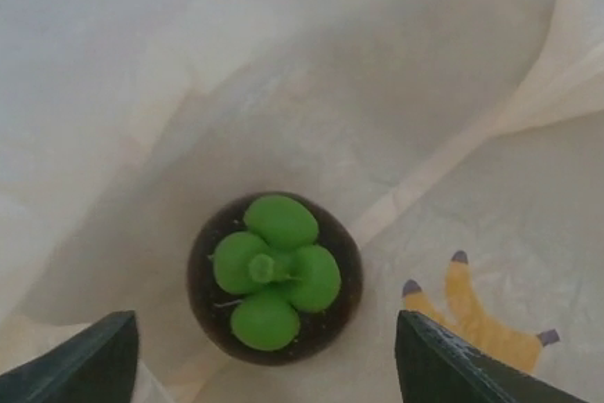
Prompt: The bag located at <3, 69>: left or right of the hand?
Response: left

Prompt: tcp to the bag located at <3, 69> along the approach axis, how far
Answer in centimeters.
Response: 15.2 cm

